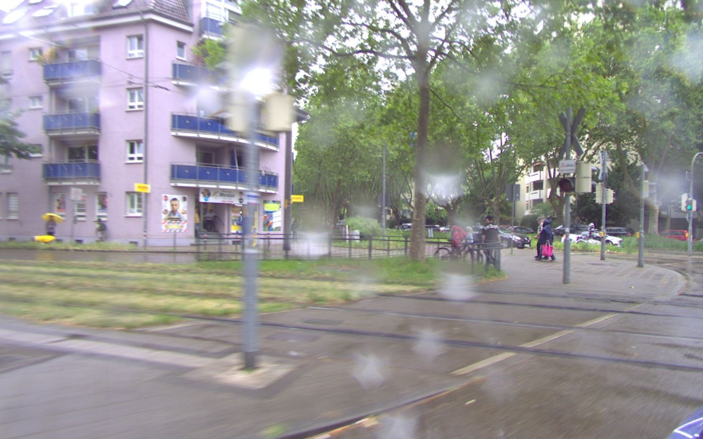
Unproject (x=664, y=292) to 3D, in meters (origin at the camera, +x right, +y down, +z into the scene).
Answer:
(7.06, 1.59, 9.23)

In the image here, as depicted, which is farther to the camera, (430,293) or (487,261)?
(487,261)

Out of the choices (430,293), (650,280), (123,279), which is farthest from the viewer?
(650,280)

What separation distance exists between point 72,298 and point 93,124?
739 inches

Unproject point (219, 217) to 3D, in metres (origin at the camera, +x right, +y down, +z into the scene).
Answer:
(-8.21, -0.12, 25.86)

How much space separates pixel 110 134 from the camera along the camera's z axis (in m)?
23.2

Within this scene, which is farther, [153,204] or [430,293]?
[153,204]

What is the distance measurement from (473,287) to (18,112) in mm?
24442

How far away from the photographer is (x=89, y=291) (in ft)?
28.0

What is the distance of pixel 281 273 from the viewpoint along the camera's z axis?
11.8 metres

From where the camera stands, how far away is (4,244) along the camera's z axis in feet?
69.5

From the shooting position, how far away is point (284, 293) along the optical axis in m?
8.25

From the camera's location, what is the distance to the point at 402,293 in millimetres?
8830

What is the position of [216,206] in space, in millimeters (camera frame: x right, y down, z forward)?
(-8494, -795, 26182)

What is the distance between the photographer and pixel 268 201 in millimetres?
27367

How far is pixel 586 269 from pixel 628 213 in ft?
123

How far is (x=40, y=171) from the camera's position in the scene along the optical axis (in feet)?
80.7

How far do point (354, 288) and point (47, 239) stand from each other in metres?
19.9

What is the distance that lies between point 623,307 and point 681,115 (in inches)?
1003

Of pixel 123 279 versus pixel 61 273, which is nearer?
pixel 123 279

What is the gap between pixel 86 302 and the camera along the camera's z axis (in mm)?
6848

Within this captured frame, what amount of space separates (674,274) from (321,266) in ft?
34.5

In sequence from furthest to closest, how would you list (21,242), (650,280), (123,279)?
1. (21,242)
2. (650,280)
3. (123,279)
